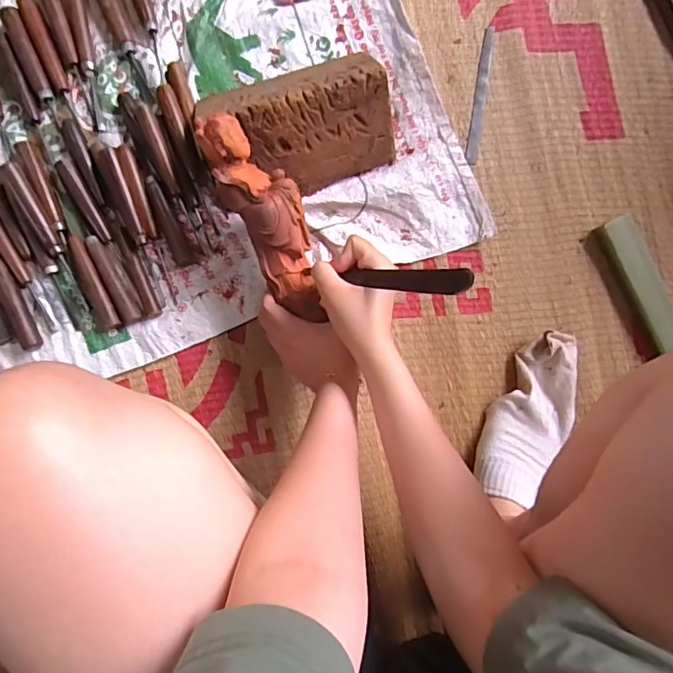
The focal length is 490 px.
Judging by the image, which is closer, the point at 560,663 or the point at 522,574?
the point at 560,663

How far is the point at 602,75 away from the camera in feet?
1.930

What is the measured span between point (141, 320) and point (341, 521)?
1.185ft

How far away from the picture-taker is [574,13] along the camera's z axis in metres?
0.585

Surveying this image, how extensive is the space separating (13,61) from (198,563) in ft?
1.962

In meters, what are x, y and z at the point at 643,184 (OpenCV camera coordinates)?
(0.363, -0.180, 0.588)

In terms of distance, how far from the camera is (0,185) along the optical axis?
54.7cm

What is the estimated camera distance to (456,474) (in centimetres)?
36.5

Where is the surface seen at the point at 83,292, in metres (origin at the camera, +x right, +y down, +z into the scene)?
(-0.289, -0.050, 0.559)

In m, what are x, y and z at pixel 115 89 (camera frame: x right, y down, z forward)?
(-0.258, -0.288, 0.569)

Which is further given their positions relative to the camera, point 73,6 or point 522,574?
point 73,6

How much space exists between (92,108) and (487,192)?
47.1cm

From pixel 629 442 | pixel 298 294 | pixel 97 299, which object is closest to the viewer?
pixel 629 442

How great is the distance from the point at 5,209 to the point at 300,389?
0.393 m

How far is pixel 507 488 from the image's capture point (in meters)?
0.540

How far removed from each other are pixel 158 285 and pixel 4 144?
24.3cm

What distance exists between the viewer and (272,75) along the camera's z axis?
576 millimetres

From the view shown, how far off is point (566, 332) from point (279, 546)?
44.2 cm

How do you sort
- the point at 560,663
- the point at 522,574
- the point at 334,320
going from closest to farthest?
the point at 560,663 → the point at 522,574 → the point at 334,320

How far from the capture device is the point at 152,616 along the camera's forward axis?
255 mm

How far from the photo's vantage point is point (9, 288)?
556 millimetres

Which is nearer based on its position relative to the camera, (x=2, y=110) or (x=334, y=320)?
(x=334, y=320)

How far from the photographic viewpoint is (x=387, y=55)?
1.873ft
